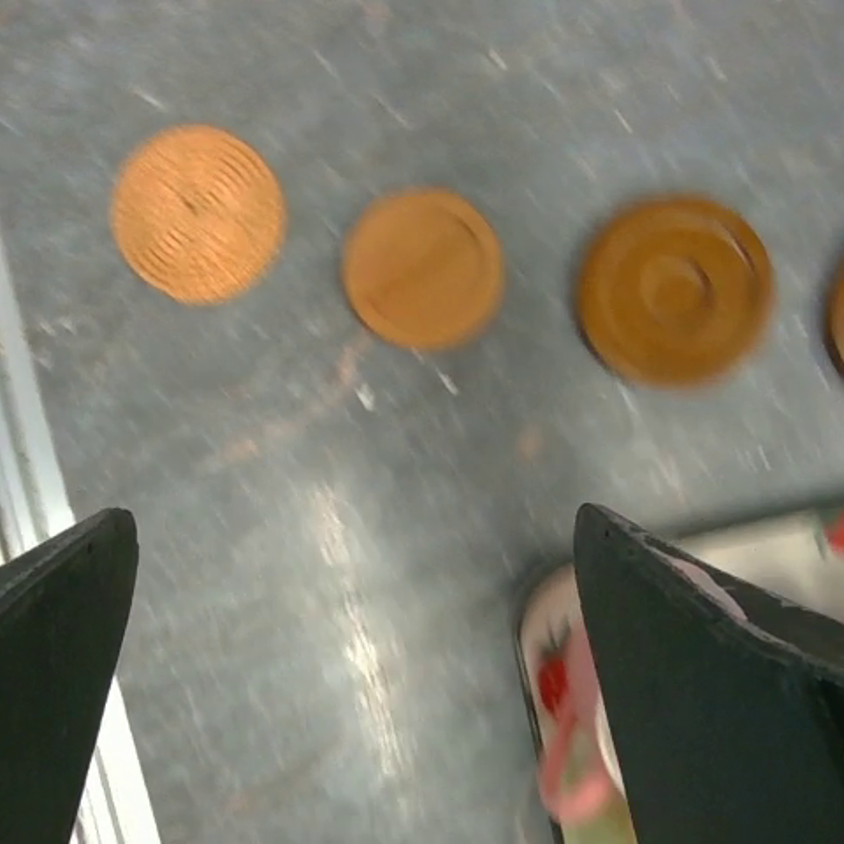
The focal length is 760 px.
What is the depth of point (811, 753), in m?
0.070
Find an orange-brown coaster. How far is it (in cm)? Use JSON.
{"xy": [196, 203], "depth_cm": 43.4}
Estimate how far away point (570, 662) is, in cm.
40.3
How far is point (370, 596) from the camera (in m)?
0.440
